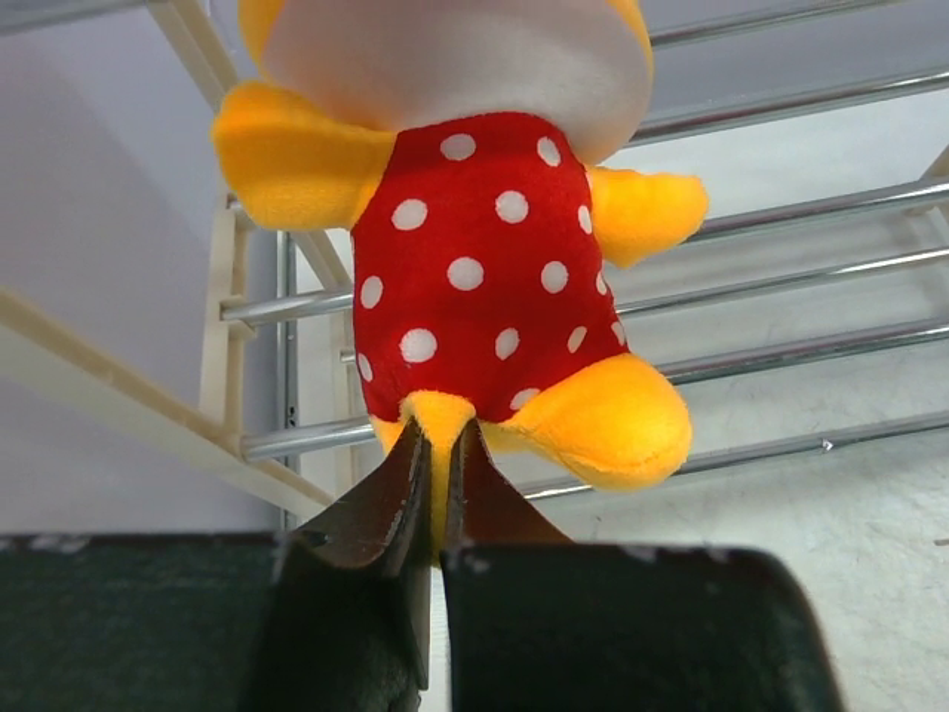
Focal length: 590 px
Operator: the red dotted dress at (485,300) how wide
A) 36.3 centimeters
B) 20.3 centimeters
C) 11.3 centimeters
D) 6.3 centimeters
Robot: D
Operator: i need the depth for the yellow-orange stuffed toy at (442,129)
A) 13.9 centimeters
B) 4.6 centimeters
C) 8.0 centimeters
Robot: A
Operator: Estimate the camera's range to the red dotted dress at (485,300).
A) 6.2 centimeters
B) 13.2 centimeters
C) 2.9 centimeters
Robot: B
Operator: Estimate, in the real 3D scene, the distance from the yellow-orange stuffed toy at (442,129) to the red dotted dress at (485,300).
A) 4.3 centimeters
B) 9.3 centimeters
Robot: A
